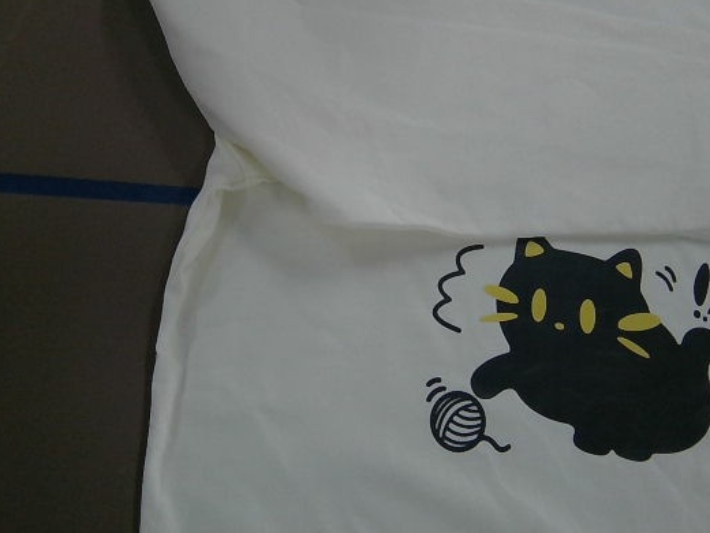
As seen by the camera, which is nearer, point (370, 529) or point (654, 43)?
point (370, 529)

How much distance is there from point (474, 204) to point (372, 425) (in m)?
0.137

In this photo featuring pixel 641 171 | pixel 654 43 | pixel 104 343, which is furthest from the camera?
pixel 654 43

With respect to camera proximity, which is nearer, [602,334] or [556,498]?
[556,498]

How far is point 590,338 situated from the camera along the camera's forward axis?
0.361 meters

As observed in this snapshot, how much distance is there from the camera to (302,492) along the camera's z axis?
305 millimetres

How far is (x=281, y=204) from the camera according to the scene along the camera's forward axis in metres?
0.342

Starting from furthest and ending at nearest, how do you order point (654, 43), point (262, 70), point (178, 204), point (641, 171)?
point (654, 43)
point (641, 171)
point (262, 70)
point (178, 204)

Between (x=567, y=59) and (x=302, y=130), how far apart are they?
0.187 metres

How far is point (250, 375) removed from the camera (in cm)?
31.4

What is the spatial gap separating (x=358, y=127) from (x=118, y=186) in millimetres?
135

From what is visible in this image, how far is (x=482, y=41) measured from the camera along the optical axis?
398 millimetres

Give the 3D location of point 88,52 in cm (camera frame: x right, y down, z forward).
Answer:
(-14.3, -11.5, 33.8)

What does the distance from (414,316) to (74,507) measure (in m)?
0.186

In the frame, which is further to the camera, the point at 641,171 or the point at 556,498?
the point at 641,171

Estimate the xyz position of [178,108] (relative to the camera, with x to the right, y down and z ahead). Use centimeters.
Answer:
(-9.6, -8.6, 34.3)

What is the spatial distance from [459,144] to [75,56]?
0.218 metres

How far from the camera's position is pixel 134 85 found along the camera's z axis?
13.39 inches

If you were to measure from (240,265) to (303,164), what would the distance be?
64mm

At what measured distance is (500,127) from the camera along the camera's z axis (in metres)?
0.386

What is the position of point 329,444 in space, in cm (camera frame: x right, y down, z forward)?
(-1.2, 8.7, 31.3)

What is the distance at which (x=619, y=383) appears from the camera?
35.9cm

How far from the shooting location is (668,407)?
14.29 inches
